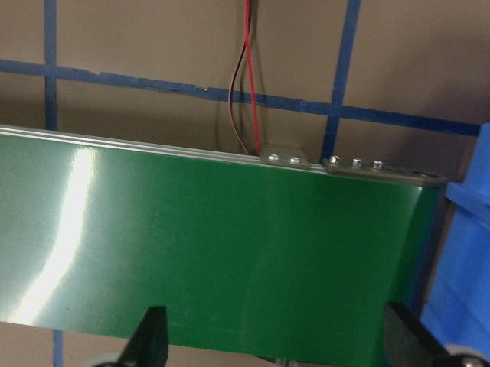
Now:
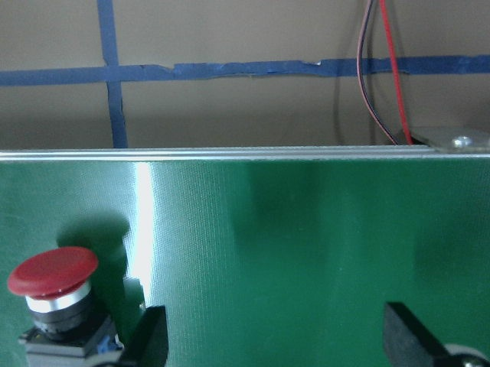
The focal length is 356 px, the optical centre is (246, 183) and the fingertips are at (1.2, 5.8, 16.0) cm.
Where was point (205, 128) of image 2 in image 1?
[120, 124]
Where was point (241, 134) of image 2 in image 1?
[147, 133]
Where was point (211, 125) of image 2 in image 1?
[125, 122]
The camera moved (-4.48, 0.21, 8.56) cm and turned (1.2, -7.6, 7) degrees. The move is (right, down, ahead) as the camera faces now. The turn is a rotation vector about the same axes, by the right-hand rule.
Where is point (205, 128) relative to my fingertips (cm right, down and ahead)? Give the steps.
Same point in image 1: (120, 124)
Lens distortion: small
Without the rotation = (120, 124) rotated by (-1.2, 7.6, -7) degrees = (166, 146)
Disparity in x = 166 - 205 = -39 px
Pixels from centre = 166 - 246 = -80 px
Depth = (focal length · move right - pixels from centre · move ahead) / disparity = (356 · (-4.48) - (-80) · 8.56) / (-39) = (-1594.88 - (-684.8)) / (-39) = -910.08 / (-39) = 23.3 cm
Right of the camera = (x - centre x) · depth / focal length = (205 - 246) · 23.3 / 356 = -2.7 cm
Down from the camera = (y - centre y) · depth / focal length = (128 - 183) · 23.3 / 356 = -3.6 cm
Offset = (right, down, depth) - fingertips = (-2.7, -3.6, 23.3) - (1.2, 5.8, 16.0) = (-3.9, -9.4, 7.3) cm
If I closed now, would that point be between the fingertips? no
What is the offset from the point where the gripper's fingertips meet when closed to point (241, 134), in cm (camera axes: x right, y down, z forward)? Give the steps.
Same point in image 1: (147, 133)
Lens distortion: small
Without the rotation = (147, 133) rotated by (-1.2, 7.6, -7) degrees = (192, 151)
Disparity in x = 192 - 241 = -49 px
Pixels from centre = 192 - 246 = -54 px
Depth = (focal length · move right - pixels from centre · move ahead) / disparity = (356 · (-4.48) - (-54) · 8.56) / (-49) = (-1594.88 - (-462.24)) / (-49) = -1132.64 / (-49) = 23.1 cm
Right of the camera = (x - centre x) · depth / focal length = (241 - 246) · 23.1 / 356 = -0.3 cm
Down from the camera = (y - centre y) · depth / focal length = (134 - 183) · 23.1 / 356 = -3.2 cm
Offset = (right, down, depth) - fingertips = (-0.3, -3.2, 23.1) - (1.2, 5.8, 16.0) = (-1.5, -9.0, 7.1) cm
If I closed now, would that point be between the fingertips? no
